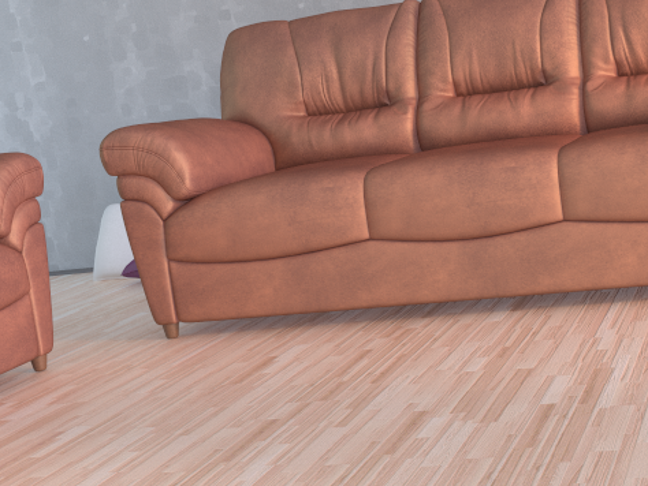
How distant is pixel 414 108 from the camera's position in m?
4.03

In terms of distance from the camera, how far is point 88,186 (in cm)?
574

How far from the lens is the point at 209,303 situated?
3.66m

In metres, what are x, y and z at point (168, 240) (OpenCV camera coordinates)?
(-0.46, -0.01, 3.66)

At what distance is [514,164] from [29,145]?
316cm

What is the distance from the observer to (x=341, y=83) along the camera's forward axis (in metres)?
4.16

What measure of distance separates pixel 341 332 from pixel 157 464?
44.2 inches

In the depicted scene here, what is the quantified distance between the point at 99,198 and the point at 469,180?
9.23ft

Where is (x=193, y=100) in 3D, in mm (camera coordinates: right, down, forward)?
(-579, -640, 5492)

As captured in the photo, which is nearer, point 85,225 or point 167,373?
point 167,373

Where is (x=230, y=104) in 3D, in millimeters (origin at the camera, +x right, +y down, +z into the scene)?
(-327, -490, 4319)

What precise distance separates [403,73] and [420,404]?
176cm

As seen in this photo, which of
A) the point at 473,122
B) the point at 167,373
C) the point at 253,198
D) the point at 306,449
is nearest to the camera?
the point at 306,449

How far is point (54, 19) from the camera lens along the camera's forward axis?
566 centimetres

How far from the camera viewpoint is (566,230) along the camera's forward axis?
10.7 feet

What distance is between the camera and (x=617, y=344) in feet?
9.22

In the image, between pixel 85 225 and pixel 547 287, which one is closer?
pixel 547 287

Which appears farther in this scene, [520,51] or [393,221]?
[520,51]

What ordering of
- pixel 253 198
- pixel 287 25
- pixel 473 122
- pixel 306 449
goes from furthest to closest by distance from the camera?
pixel 287 25
pixel 473 122
pixel 253 198
pixel 306 449

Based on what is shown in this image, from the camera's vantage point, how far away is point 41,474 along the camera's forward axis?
248 cm

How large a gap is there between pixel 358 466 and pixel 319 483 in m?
0.10

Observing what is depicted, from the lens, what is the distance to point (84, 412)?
2.95m

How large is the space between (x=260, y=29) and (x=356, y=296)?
1285 mm
